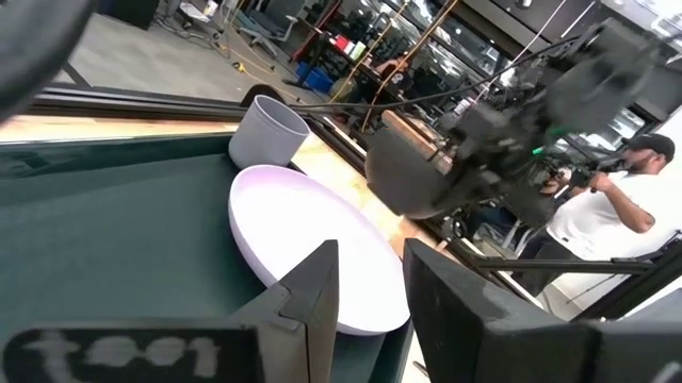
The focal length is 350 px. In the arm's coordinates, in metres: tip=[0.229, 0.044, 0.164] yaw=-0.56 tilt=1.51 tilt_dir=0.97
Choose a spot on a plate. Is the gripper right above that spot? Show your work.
Plate: at (290, 214)
Going straight down, the gripper lands: below the picture
Offset right in the picture ~ 0.022 m
Offset up in the picture ~ 0.317 m
Picture right, in the arm's axes = (cos(yaw), sin(yaw)) = (cos(-0.56), sin(-0.56)) = (0.847, -0.531)
Picture up, in the arm's axes = (-sin(yaw), cos(yaw)) = (0.531, 0.847)
Move = offset right * picture right + offset up * picture up = 0.022 * (0.847, -0.531) + 0.317 * (0.531, 0.847) = (0.187, 0.257) m
Target = tip + move = (0.229, 0.044) + (0.187, 0.257) = (0.416, 0.301) m
Distance to move = sqrt(0.187**2 + 0.257**2) = 0.318 m
Lined up (within 0.02 m)? 0.318 >= 0.02, so no
